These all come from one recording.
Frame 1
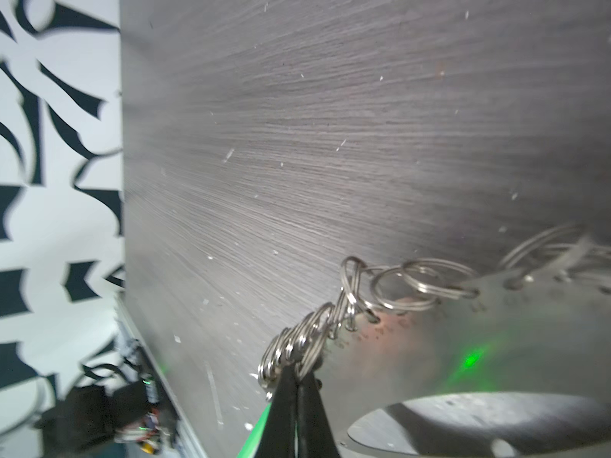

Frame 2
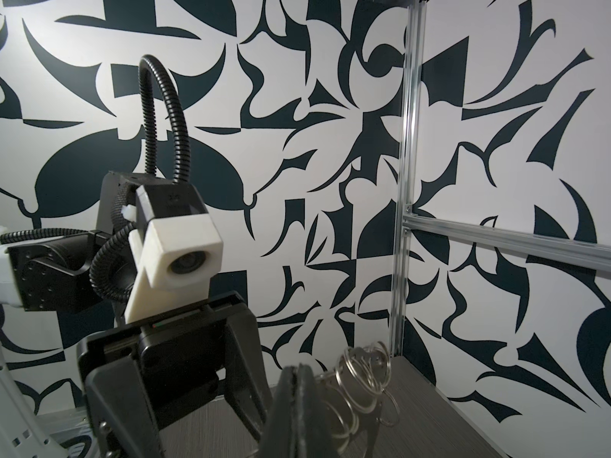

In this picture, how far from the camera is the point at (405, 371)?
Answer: Estimated at 29.1 inches.
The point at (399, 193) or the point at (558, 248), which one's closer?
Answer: The point at (558, 248), I think.
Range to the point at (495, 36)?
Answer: Around 20.9 inches.
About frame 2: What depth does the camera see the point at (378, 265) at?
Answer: Depth: 32.0 inches.
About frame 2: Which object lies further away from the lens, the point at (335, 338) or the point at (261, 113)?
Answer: Probably the point at (335, 338).
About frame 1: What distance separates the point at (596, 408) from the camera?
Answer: That's 4.1 inches.
